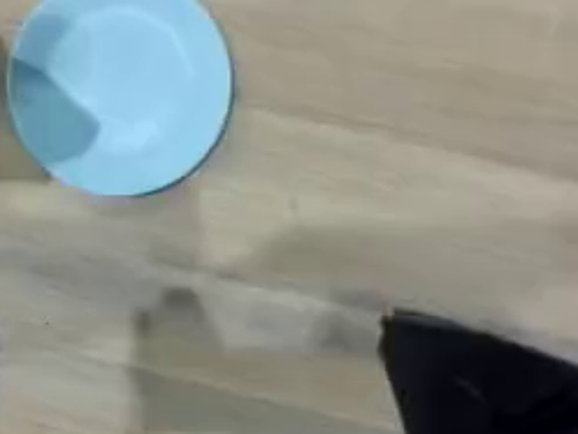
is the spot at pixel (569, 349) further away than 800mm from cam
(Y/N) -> N
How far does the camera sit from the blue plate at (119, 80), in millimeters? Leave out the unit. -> 432
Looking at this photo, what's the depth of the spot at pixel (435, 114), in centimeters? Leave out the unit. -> 44.8
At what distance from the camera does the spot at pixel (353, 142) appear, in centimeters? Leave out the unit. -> 44.4
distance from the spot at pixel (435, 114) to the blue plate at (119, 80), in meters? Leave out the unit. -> 0.161
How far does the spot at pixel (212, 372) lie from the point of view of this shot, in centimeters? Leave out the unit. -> 43.6
